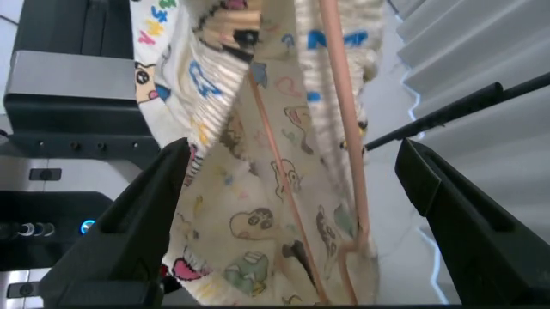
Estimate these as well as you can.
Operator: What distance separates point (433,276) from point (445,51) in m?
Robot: about 1.04 m
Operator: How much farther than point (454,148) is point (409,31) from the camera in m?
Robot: about 0.26 m
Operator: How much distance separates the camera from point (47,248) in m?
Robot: about 0.27 m
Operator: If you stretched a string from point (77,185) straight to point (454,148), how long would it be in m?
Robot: about 1.41 m
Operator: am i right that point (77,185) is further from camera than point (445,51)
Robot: no
